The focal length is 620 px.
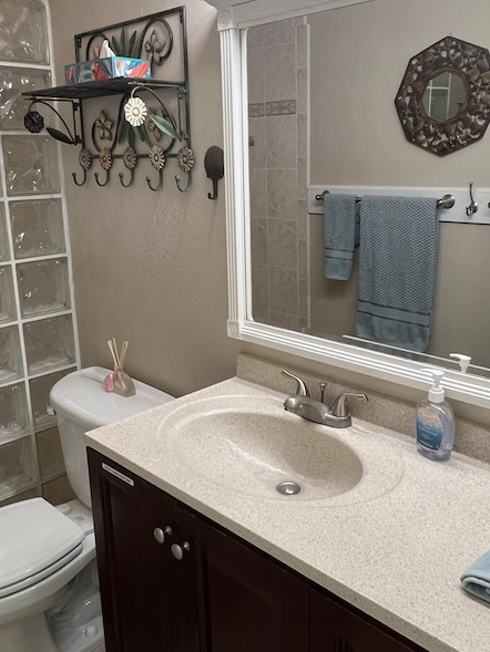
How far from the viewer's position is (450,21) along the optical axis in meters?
1.12

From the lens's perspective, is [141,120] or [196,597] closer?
[196,597]

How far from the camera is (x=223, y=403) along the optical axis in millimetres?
1463

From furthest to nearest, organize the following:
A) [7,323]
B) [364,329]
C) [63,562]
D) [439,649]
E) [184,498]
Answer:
[7,323], [63,562], [364,329], [184,498], [439,649]

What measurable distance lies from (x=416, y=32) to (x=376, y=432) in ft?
2.62

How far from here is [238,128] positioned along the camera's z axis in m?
1.48

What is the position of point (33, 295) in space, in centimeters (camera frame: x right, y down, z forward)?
(-72, -11, 210)

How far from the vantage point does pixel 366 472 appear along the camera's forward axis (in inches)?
45.8

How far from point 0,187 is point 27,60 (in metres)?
0.41

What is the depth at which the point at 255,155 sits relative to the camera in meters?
1.49

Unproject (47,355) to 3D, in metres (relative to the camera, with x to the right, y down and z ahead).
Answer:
(-0.70, 0.11, 2.16)

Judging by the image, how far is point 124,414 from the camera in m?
1.74

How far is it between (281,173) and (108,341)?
0.91m

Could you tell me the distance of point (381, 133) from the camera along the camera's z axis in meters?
1.27

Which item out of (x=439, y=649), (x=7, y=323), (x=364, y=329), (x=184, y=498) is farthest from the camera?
(x=7, y=323)

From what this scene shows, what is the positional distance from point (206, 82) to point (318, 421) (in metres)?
0.87

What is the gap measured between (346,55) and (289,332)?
24.9 inches

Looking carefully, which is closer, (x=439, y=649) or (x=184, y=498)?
(x=439, y=649)

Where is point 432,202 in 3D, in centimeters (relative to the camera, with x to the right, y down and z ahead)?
(37, -24, 122)

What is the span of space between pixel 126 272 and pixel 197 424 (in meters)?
0.72

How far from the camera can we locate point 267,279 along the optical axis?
1553 millimetres

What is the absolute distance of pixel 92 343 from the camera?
217 cm

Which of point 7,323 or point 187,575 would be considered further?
point 7,323
